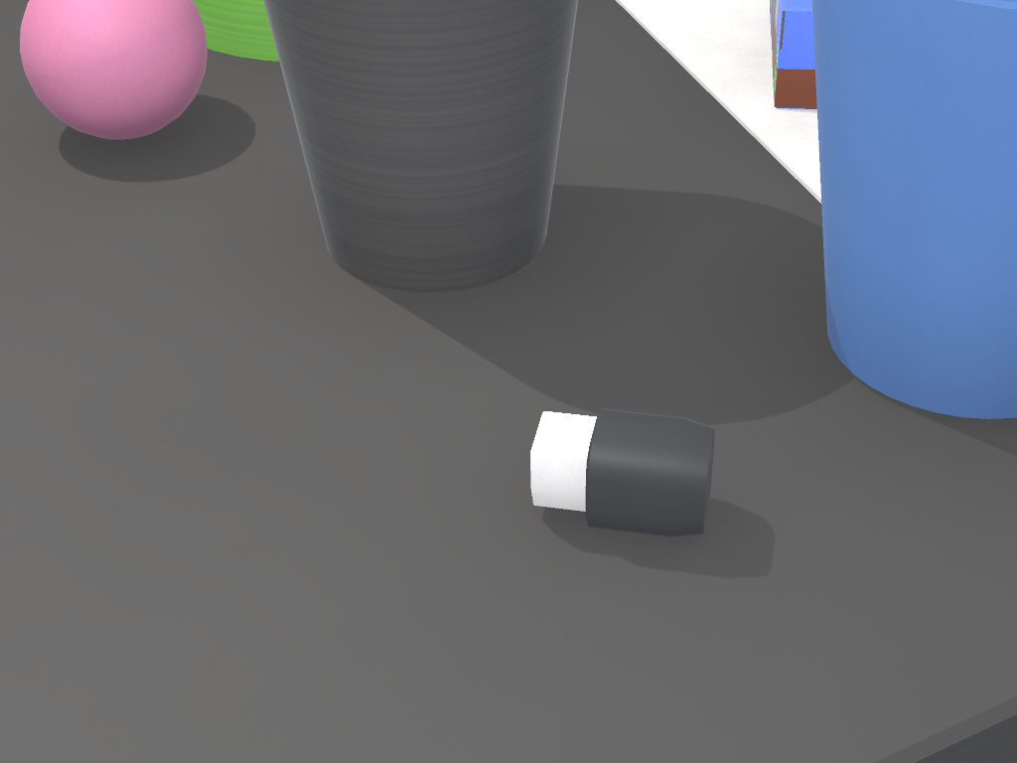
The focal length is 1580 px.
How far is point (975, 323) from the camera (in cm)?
31.3
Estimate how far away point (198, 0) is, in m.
0.479
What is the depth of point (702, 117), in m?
0.444
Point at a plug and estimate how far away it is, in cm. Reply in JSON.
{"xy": [625, 470], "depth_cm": 29.4}
